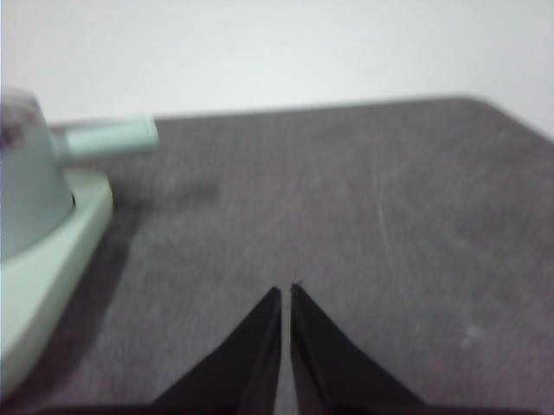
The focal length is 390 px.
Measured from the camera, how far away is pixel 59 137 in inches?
12.35

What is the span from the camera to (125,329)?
0.962 ft

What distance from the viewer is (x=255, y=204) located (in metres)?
0.434

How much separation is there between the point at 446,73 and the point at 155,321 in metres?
0.646

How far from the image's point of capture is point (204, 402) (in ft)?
0.220

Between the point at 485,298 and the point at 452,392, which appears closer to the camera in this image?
the point at 452,392

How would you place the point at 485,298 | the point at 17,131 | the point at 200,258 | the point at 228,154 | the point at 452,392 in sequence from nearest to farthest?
the point at 452,392
the point at 17,131
the point at 485,298
the point at 200,258
the point at 228,154

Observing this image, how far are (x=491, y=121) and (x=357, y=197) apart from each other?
0.323m

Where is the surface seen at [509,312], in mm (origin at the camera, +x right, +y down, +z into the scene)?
(170, 80, 296)

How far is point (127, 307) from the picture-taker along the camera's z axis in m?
0.313

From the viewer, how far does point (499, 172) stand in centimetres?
47.6

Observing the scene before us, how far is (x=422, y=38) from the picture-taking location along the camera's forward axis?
66.6 cm

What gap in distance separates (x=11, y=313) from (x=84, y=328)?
0.065 m

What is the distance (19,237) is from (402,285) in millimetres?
295

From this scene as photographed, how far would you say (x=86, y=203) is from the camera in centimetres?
34.4

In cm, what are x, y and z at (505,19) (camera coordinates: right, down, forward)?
(37.3, -31.5, 65.8)

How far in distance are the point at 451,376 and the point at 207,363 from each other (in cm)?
22.7

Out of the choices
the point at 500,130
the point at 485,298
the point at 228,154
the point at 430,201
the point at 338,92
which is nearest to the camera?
the point at 485,298

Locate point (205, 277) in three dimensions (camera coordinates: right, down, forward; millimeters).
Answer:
(-68, 62, 338)

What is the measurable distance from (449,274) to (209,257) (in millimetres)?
211

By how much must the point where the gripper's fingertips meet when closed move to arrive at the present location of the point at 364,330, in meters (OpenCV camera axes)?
(0.058, 0.061, 0.163)

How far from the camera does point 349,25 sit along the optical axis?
0.648 metres

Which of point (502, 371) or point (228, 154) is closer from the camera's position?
point (502, 371)

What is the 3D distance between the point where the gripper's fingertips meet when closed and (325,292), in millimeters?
203

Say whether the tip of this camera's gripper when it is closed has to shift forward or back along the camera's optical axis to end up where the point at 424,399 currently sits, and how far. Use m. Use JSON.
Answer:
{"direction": "forward", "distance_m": 0.118}

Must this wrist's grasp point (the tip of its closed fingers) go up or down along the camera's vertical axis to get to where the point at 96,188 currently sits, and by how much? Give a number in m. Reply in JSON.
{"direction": "up", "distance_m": 0.047}

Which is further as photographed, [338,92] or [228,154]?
[338,92]
